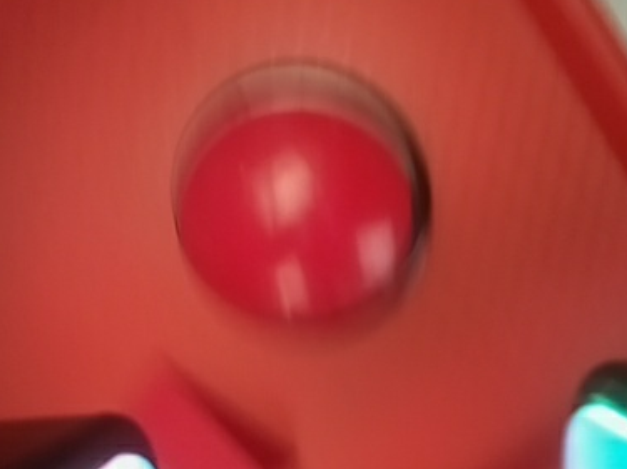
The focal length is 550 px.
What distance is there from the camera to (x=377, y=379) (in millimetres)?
203

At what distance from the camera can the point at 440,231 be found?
7.73 inches

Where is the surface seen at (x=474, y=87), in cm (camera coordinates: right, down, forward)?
(5.6, -5.2, 19.1)

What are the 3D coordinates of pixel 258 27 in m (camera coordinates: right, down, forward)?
(-0.020, -0.073, 0.197)

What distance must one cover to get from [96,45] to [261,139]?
8.6cm

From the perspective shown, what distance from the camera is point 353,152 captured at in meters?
0.16

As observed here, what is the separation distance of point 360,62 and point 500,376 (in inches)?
4.94

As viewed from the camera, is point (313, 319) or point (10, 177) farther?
point (10, 177)

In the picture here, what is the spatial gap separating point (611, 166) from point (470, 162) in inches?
2.02

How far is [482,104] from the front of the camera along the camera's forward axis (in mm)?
191

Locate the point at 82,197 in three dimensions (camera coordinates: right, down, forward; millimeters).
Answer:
(-84, -13, 208)

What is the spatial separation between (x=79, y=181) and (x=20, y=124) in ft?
0.10

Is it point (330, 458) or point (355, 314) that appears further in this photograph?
point (330, 458)

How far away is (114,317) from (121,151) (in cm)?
6.2

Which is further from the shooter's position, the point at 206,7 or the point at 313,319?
the point at 206,7

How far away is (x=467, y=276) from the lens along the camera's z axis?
0.646 feet

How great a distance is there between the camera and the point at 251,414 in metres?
0.21

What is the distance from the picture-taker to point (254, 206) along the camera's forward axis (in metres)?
0.16

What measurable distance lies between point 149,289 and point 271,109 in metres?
0.09

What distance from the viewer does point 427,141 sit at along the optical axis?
0.637ft

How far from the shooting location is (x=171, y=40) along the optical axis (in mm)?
200
